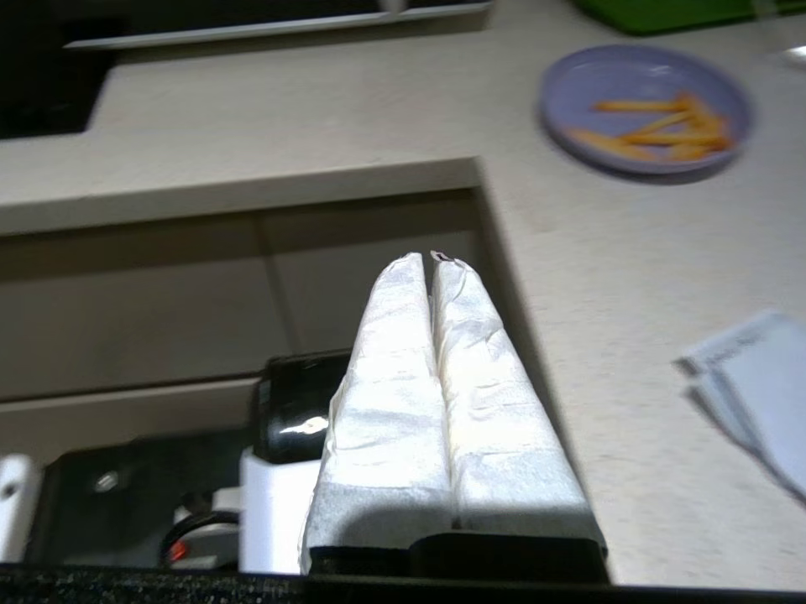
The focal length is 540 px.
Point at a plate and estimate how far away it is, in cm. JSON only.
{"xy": [620, 72], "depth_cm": 56.3}
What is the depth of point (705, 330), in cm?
38.4
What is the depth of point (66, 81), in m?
0.625
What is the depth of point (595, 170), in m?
0.491
